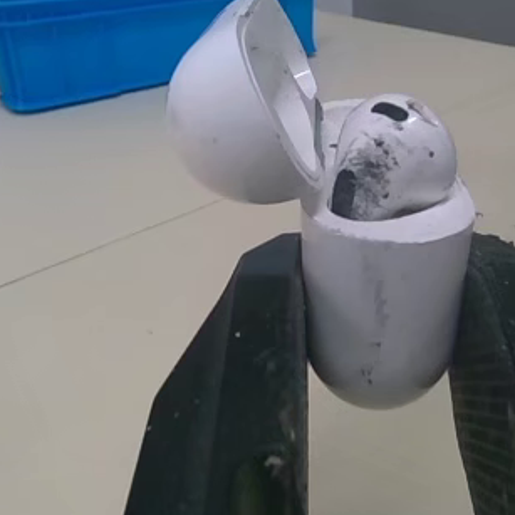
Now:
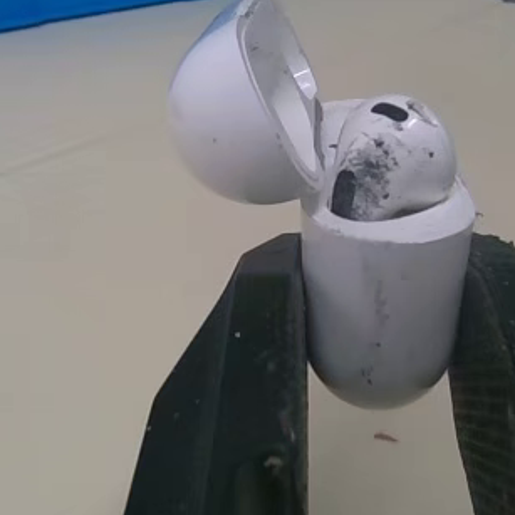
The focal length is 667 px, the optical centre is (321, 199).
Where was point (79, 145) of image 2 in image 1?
[167, 216]
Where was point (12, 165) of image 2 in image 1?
[103, 238]
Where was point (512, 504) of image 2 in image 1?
on the gripper
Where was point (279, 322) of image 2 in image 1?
on the gripper
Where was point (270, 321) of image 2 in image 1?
on the gripper
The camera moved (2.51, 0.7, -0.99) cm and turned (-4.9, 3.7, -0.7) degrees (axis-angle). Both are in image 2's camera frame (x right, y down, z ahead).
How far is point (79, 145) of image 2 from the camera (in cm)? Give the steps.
Same point in image 1: (167, 216)
Lens distortion: small
With the camera's turn undone = (167, 216) rotated by (4.9, -3.7, 0.7) degrees = (121, 156)
Shift in x = 121 − 79 = 42 px
Pixels from centre = 121 − 321 = -200 px
Depth = (focal length × move right − pixels from centre × move ahead) ÷ shift = (667 × 2.51 − (-200) × (-0.99)) ÷ 42 = (1674.17 − 198) ÷ 42 = 1476.17 ÷ 42 = 35.1 cm
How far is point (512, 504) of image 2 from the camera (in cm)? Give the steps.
Same point in image 1: it moves with the camera, so can't triangulate
Depth by eye ≈ 6.5 cm
